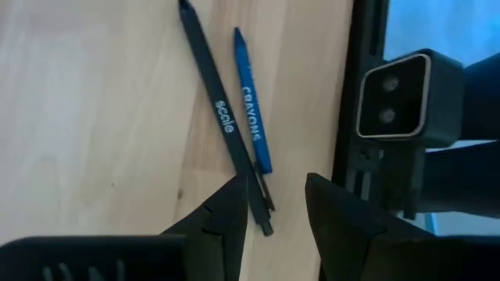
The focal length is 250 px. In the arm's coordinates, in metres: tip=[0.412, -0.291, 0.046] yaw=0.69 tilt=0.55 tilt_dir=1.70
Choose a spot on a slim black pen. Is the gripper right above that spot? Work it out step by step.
Slim black pen: at (224, 117)
Where the gripper would land: (250, 183)
Offset right in the image: about -0.016 m
Offset up in the image: about 0.037 m
Image right, in the arm's axes = (cos(yaw), sin(yaw)) = (cos(0.69), sin(0.69)) = (0.771, 0.637)
Image up, in the arm's axes = (-sin(yaw), cos(yaw)) = (-0.637, 0.771)
Move = offset right * image right + offset up * image up = -0.016 * (0.771, 0.637) + 0.037 * (-0.637, 0.771) = (-0.036, 0.018) m
Target = tip + move = (0.412, -0.291) + (-0.036, 0.018) = (0.376, -0.273) m
Length of the move = sqrt((-0.036)^2 + 0.018^2) = 0.040 m
Lined up (within 0.02 m)? 0.040 >= 0.02, so no
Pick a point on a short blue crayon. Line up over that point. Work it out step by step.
Short blue crayon: at (251, 109)
Where the gripper would land: (250, 183)
Offset right in the image: about 0.000 m
Offset up in the image: about 0.042 m
Image right, in the arm's axes = (cos(yaw), sin(yaw)) = (cos(0.69), sin(0.69)) = (0.771, 0.637)
Image up, in the arm's axes = (-sin(yaw), cos(yaw)) = (-0.637, 0.771)
Move = offset right * image right + offset up * image up = 0.000 * (0.771, 0.637) + 0.042 * (-0.637, 0.771) = (-0.027, 0.032) m
Target = tip + move = (0.412, -0.291) + (-0.027, 0.032) = (0.385, -0.259) m
Length of the move = sqrt((-0.027)^2 + 0.032^2) = 0.042 m
Lined up already (within 0.02 m)? 0.042 >= 0.02, so no
